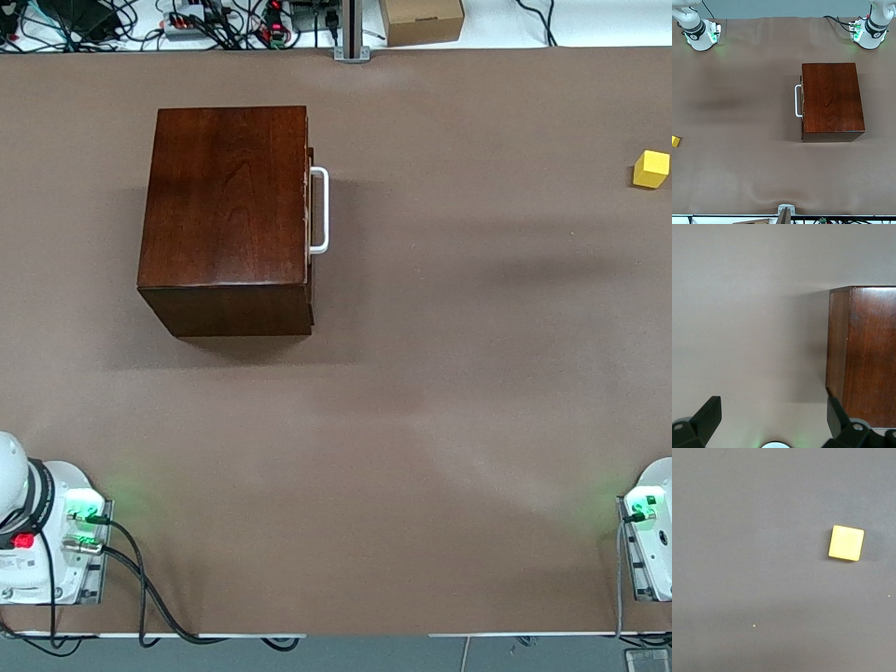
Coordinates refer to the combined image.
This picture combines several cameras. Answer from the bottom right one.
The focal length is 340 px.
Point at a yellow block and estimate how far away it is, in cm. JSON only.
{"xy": [846, 542], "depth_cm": 54.3}
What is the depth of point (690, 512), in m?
0.578
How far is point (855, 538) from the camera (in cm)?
54.2
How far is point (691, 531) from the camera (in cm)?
58.3
